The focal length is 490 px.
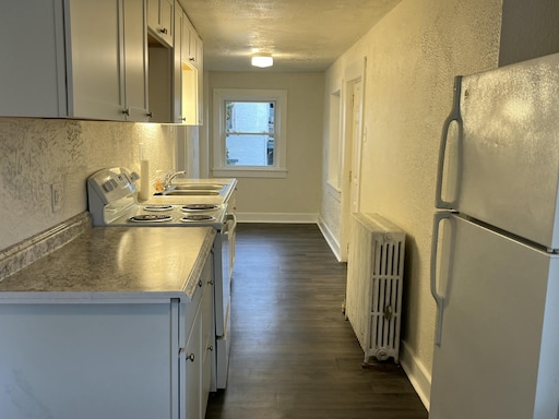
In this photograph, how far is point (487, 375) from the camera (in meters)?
1.46

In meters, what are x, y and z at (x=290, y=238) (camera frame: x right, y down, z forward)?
(0.15, 0.39, 6.63)

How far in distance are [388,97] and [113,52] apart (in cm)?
227

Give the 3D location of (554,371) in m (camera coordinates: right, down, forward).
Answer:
(0.66, 0.39, 1.21)

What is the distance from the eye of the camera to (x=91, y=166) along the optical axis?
2.47m

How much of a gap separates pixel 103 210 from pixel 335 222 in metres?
3.98

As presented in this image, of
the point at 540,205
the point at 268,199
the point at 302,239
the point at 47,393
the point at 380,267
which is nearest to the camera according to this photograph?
the point at 540,205

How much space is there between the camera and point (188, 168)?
219 inches

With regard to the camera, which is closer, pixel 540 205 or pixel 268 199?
pixel 540 205

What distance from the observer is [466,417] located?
5.28ft

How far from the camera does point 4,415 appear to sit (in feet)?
4.88

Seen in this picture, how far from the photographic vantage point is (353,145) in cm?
548

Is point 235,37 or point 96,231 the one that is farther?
point 235,37

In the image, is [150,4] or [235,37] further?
[235,37]

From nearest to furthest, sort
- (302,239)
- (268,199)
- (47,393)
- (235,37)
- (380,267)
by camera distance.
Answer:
(47,393) < (380,267) < (235,37) < (302,239) < (268,199)

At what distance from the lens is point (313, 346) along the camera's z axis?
331 cm

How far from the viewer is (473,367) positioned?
156 cm

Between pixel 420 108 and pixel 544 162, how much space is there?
5.68 feet

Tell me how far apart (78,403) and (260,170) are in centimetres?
626

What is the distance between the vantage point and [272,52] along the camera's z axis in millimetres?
5535

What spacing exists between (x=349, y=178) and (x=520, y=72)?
4.21m

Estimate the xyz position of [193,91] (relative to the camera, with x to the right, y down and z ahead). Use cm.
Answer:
(-74, -103, 426)

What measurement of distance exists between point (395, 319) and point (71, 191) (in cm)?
203
